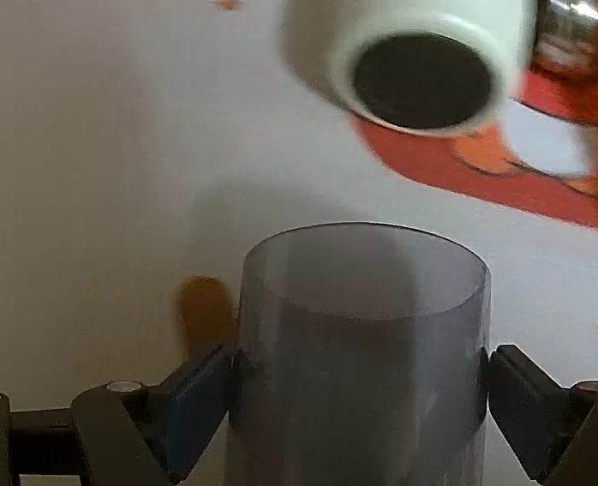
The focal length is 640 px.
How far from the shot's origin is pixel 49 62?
26.8cm

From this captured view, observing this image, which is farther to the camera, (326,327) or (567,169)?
(567,169)

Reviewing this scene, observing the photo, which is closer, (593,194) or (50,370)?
(50,370)

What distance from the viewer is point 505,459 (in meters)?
0.18

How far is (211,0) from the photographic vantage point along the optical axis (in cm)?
28.7

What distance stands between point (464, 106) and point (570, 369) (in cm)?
10.1

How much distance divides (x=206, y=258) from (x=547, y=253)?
0.12m

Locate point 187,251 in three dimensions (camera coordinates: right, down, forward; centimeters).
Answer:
(-3.9, 0.3, 22.3)

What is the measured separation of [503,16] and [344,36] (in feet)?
0.18

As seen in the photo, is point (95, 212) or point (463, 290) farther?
point (95, 212)

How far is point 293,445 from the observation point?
122mm

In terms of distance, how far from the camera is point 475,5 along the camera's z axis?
19.5 cm

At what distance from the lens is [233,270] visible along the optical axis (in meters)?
0.22

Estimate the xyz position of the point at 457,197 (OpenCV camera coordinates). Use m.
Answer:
(0.059, -0.017, 0.235)

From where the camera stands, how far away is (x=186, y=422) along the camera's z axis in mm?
113

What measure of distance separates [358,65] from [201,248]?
8.4 cm

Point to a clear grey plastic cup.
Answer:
[360, 357]

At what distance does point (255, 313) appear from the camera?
0.451 ft
